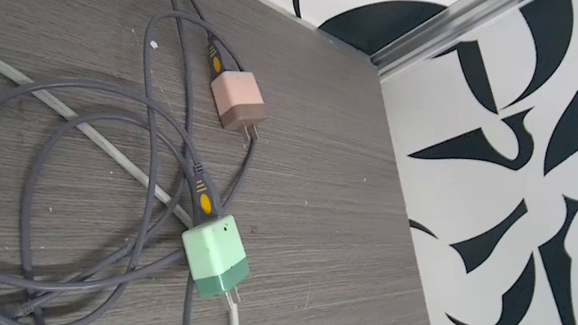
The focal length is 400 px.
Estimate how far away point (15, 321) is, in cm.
22.0
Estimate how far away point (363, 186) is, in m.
0.530
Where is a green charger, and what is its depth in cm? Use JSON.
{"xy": [214, 254], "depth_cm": 28.0}
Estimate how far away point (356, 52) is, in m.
0.614
